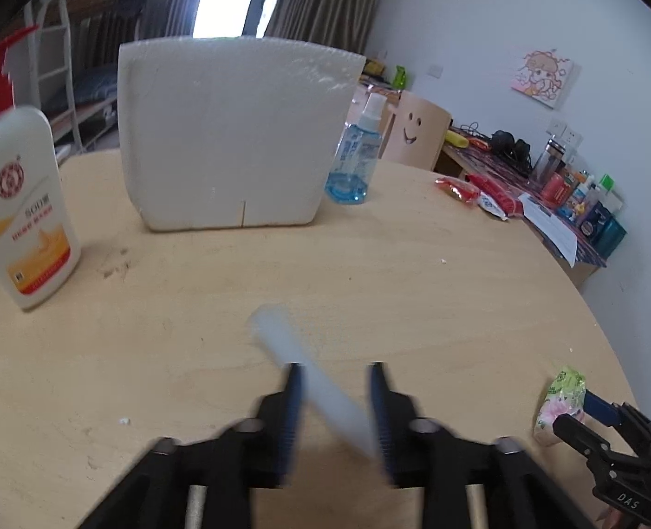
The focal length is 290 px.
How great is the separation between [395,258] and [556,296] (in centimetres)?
28.3

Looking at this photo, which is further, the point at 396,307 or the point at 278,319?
the point at 396,307

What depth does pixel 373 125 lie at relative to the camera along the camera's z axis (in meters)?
0.26

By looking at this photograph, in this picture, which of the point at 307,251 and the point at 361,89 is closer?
the point at 307,251

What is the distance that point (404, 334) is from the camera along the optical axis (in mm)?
203

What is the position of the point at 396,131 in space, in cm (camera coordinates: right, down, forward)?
(27.0, -53.1, 101.6)

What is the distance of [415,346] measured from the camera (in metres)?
0.20

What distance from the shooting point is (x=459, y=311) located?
0.24 meters

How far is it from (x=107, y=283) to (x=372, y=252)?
0.23 m

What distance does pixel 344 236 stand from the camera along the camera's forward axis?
272mm

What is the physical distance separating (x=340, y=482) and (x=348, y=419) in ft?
0.13

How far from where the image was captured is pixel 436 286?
0.831ft

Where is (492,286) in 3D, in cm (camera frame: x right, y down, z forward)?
(18.7, 2.0, 28.2)

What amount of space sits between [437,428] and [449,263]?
0.805 feet

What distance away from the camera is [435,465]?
5.4 cm

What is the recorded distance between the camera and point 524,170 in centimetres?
89.3

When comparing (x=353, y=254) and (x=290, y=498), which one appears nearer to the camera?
(x=290, y=498)
